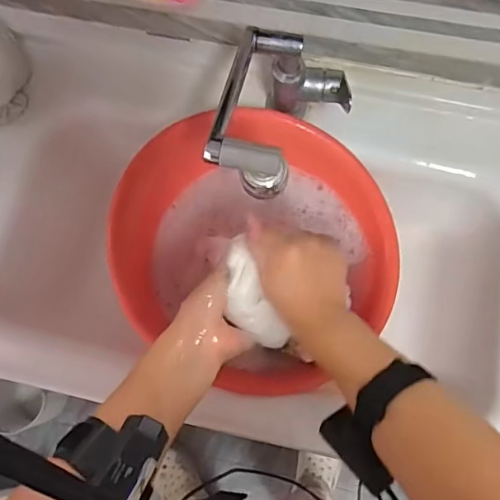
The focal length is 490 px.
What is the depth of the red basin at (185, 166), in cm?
62.5
